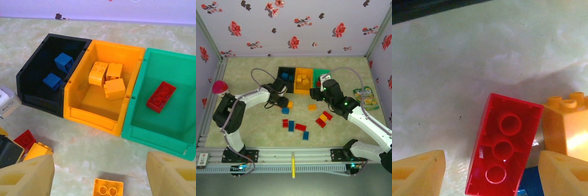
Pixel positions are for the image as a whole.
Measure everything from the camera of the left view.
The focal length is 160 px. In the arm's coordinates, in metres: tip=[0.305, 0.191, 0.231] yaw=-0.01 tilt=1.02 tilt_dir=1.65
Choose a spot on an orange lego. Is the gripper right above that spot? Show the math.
Orange lego: pixel (108, 188)
Where the gripper would land: (117, 186)
Gap right in the picture ≈ -0.016 m
Gap up in the picture ≈ -0.001 m
Picture right, in the arm's axes = (cos(yaw), sin(yaw)) = (cos(-0.01), sin(-0.01)) = (1.000, -0.010)
Picture up, in the arm's axes = (-sin(yaw), cos(yaw)) = (0.010, 1.000)
Move = gap right * picture right + gap up * picture up = -0.016 * (1.000, -0.010) + (-0.001) * (0.010, 1.000) = (-0.016, -0.001) m
Goal = tip + move = (0.305, 0.191) + (-0.016, -0.001) = (0.289, 0.190) m
Distance to move = sqrt((-0.016)^2 + (-0.001)^2) = 0.016 m
Lined up (within 0.02 m)? 0.016 < 0.02, so yes
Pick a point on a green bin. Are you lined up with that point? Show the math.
Green bin: pixel (157, 141)
Where the gripper would land: (117, 186)
Gap right in the picture ≈ 0.072 m
Gap up in the picture ≈ 0.064 m
Picture right, in the arm's axes = (cos(yaw), sin(yaw)) = (cos(-0.01), sin(-0.01)) = (1.000, -0.010)
Picture up, in the arm's axes = (-sin(yaw), cos(yaw)) = (0.010, 1.000)
Move = gap right * picture right + gap up * picture up = 0.072 * (1.000, -0.010) + 0.064 * (0.010, 1.000) = (0.073, 0.063) m
Goal = tip + move = (0.305, 0.191) + (0.073, 0.063) = (0.378, 0.254) m
Distance to move = sqrt(0.073^2 + 0.063^2) = 0.096 m
Lined up (within 0.02 m)? 0.096 >= 0.02, so no
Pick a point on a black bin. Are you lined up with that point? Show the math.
Black bin: pixel (40, 102)
Where the gripper would land: (117, 186)
Gap right in the picture ≈ -0.150 m
Gap up in the picture ≈ 0.161 m
Picture right, in the arm's axes = (cos(yaw), sin(yaw)) = (cos(-0.01), sin(-0.01)) = (1.000, -0.010)
Picture up, in the arm's axes = (-sin(yaw), cos(yaw)) = (0.010, 1.000)
Move = gap right * picture right + gap up * picture up = -0.150 * (1.000, -0.010) + 0.161 * (0.010, 1.000) = (-0.148, 0.163) m
Goal = tip + move = (0.305, 0.191) + (-0.148, 0.163) = (0.157, 0.354) m
Distance to move = sqrt((-0.148)^2 + 0.163^2) = 0.220 m
Lined up (within 0.02 m)? 0.220 >= 0.02, so no
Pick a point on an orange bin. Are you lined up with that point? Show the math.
Orange bin: pixel (91, 116)
Where the gripper would land: (117, 186)
Gap right in the picture ≈ -0.039 m
Gap up in the picture ≈ 0.116 m
Picture right, in the arm's axes = (cos(yaw), sin(yaw)) = (cos(-0.01), sin(-0.01)) = (1.000, -0.010)
Picture up, in the arm's axes = (-sin(yaw), cos(yaw)) = (0.010, 1.000)
Move = gap right * picture right + gap up * picture up = -0.039 * (1.000, -0.010) + 0.116 * (0.010, 1.000) = (-0.038, 0.116) m
Goal = tip + move = (0.305, 0.191) + (-0.038, 0.116) = (0.267, 0.307) m
Distance to move = sqrt((-0.038)^2 + 0.116^2) = 0.122 m
Lined up (within 0.02 m)? 0.122 >= 0.02, so no
